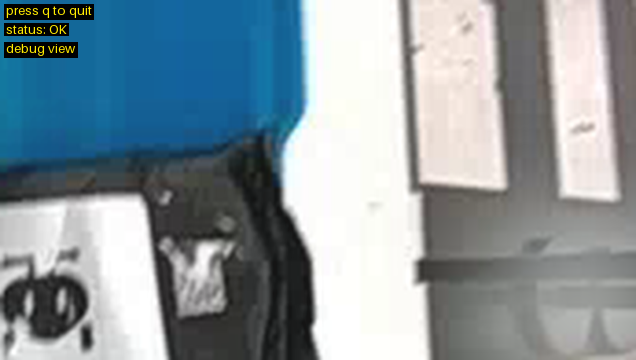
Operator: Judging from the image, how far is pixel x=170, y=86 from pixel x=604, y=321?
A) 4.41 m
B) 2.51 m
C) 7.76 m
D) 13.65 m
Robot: B
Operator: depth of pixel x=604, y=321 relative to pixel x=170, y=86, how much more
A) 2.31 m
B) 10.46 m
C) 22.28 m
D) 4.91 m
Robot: A
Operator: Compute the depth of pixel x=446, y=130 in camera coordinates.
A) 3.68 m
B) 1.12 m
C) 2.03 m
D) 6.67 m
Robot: C
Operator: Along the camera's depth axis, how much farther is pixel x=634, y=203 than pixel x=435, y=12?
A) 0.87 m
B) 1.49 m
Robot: A
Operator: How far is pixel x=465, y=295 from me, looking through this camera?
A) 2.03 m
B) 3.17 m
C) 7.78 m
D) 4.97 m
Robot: A
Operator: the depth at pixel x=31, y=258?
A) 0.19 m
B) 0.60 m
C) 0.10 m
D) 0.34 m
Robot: A
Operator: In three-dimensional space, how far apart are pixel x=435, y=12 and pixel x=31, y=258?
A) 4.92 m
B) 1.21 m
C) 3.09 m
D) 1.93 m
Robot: D
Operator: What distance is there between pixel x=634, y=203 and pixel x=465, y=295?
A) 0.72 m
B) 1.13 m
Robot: B
